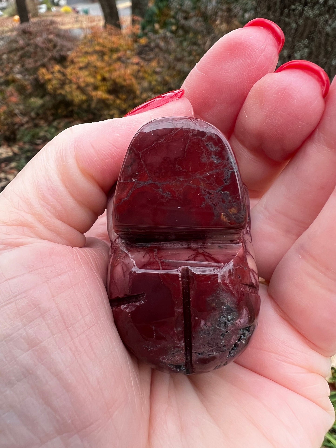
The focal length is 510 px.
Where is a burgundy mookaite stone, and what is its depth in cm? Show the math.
Location: (181, 249)
Edge pixels: (174, 117), (188, 373)
Span in the image = √((188 − 174)² + (373 − 117)²) = 256 px
Actual span ≈ 6.0 cm
Distance from the camera = focal length × actual span / span in the image = 510 × 6.0 / 256 = 12.0 cm
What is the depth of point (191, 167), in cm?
12.0
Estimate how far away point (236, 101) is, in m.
0.149
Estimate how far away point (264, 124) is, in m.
0.141
